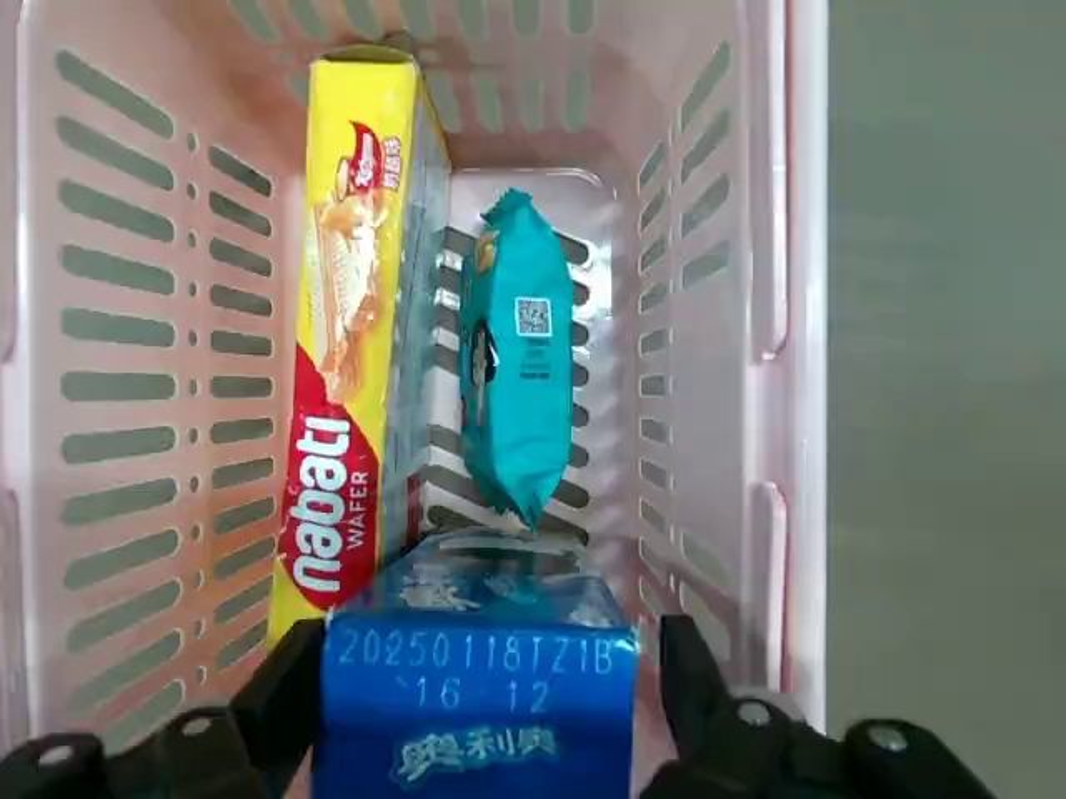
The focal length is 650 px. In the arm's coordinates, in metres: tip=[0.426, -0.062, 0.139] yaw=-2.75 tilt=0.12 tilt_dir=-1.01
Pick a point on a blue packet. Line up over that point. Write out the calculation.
Blue packet: pixel (480, 693)
Going straight down, the gripper lands at: (500, 628)
Gap right in the picture: about -0.001 m
Gap up in the picture: about 0.001 m
Picture right, in the arm's axes = (cos(yaw), sin(yaw)) = (cos(-2.75), sin(-2.75)) = (-0.924, -0.382)
Picture up, in the arm's axes = (-sin(yaw), cos(yaw)) = (0.382, -0.924)
Move = gap right * picture right + gap up * picture up = -0.001 * (-0.924, -0.382) + 0.001 * (0.382, -0.924) = (0.001, -0.001) m
Goal = tip + move = (0.426, -0.062) + (0.001, -0.001) = (0.427, -0.063) m
Distance to move = sqrt(0.001^2 + (-0.001)^2) = 0.001 m
Lined up before the move (within 0.02 m)? 0.001 < 0.02, so yes
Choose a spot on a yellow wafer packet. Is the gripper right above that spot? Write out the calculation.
Yellow wafer packet: pixel (357, 333)
Going straight down, the gripper lands at: (500, 628)
Gap right in the picture: about -0.046 m
Gap up in the picture: about 0.075 m
Picture right, in the arm's axes = (cos(yaw), sin(yaw)) = (cos(-2.75), sin(-2.75)) = (-0.924, -0.382)
Picture up, in the arm's axes = (-sin(yaw), cos(yaw)) = (0.382, -0.924)
Move = gap right * picture right + gap up * picture up = -0.046 * (-0.924, -0.382) + 0.075 * (0.382, -0.924) = (0.071, -0.052) m
Goal = tip + move = (0.426, -0.062) + (0.071, -0.052) = (0.497, -0.114) m
Distance to move = sqrt(0.071^2 + (-0.052)^2) = 0.088 m
Lined up (within 0.02 m)? 0.088 >= 0.02, so no
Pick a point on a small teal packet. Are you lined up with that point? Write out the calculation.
Small teal packet: pixel (517, 373)
Going straight down, the gripper lands at: (500, 628)
Gap right in the picture: about 0.000 m
Gap up in the picture: about 0.065 m
Picture right, in the arm's axes = (cos(yaw), sin(yaw)) = (cos(-2.75), sin(-2.75)) = (-0.924, -0.382)
Picture up, in the arm's axes = (-sin(yaw), cos(yaw)) = (0.382, -0.924)
Move = gap right * picture right + gap up * picture up = 0.000 * (-0.924, -0.382) + 0.065 * (0.382, -0.924) = (0.025, -0.060) m
Goal = tip + move = (0.426, -0.062) + (0.025, -0.060) = (0.451, -0.122) m
Distance to move = sqrt(0.025^2 + (-0.060)^2) = 0.065 m
Lined up (within 0.02 m)? 0.065 >= 0.02, so no
